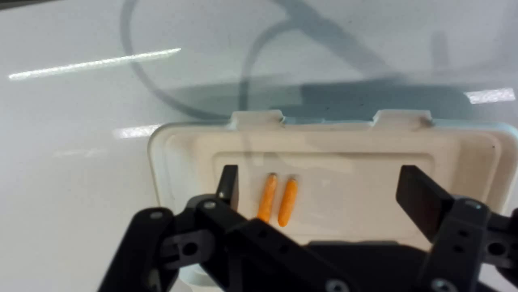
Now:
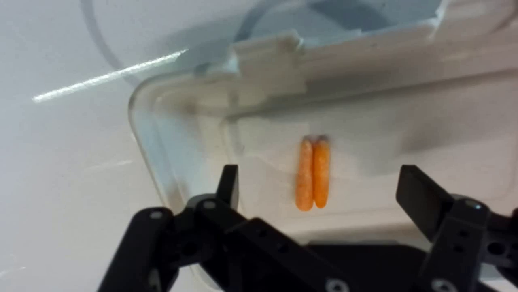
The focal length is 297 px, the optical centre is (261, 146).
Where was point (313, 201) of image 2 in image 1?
[277, 220]
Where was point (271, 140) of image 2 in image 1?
[251, 174]
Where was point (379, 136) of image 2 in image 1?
[329, 180]
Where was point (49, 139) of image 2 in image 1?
[76, 151]
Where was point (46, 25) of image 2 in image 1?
[91, 72]
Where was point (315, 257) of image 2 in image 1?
on the gripper
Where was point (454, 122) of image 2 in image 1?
[382, 177]
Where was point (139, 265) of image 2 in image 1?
on the gripper
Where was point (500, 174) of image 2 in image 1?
hidden
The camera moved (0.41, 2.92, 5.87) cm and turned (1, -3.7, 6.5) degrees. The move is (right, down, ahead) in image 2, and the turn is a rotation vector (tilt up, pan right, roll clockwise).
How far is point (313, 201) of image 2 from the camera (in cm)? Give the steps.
Match in image 1: (277, 220)
Lens distortion: small
With the camera's turn undone = (277, 220) rotated by (-1, 3.7, -6.5) degrees = (305, 223)
Shift in y = 223 − 201 = 22 px
Pixels from centre = 223 − 146 = 77 px
Depth = (focal length × move down − pixels from centre × move ahead) ÷ shift = (297 × 2.92 − 77 × 5.87) ÷ 22 = (867.24 − 451.99) ÷ 22 = 415.25 ÷ 22 = 18.9 cm
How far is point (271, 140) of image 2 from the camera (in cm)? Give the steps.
Match in image 1: (251, 174)
Lens distortion: small
With the camera's turn undone = (251, 174) rotated by (-1, 3.7, -6.5) degrees = (274, 179)
Shift in y = 179 − 140 = 39 px
Pixels from centre = 179 − 146 = 33 px
Depth = (focal length × move down − pixels from centre × move ahead) ÷ shift = (297 × 2.92 − 33 × 5.87) ÷ 39 = (867.24 − 193.71) ÷ 39 = 673.53 ÷ 39 = 17.3 cm
